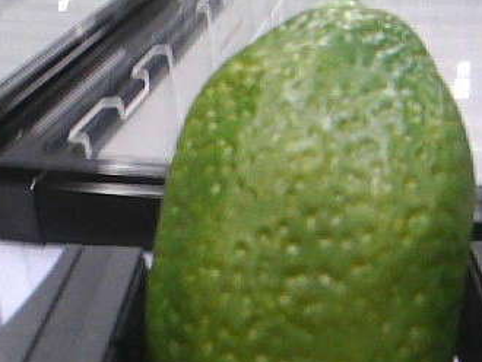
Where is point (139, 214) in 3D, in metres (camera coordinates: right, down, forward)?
(-0.108, 0.034, 0.794)

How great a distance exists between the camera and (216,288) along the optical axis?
105mm

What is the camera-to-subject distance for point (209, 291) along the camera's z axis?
0.347 feet

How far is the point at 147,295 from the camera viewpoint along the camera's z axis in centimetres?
11.6

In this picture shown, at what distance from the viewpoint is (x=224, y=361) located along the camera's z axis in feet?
0.343

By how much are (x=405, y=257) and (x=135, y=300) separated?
0.041 m

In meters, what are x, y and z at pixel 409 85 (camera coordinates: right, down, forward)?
(0.028, -0.016, 0.116)

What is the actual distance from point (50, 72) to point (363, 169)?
1.037 meters

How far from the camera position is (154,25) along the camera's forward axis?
4.119ft

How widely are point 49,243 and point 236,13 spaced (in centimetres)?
69.2

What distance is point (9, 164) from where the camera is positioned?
0.848 metres

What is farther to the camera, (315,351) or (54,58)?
(54,58)

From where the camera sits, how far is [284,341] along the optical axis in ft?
0.335

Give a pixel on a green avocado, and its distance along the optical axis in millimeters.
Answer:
[311, 243], 102 millimeters

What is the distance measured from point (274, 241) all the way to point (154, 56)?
3.654 ft

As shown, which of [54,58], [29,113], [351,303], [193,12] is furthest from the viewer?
[193,12]

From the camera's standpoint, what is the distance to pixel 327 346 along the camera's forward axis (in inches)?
3.99
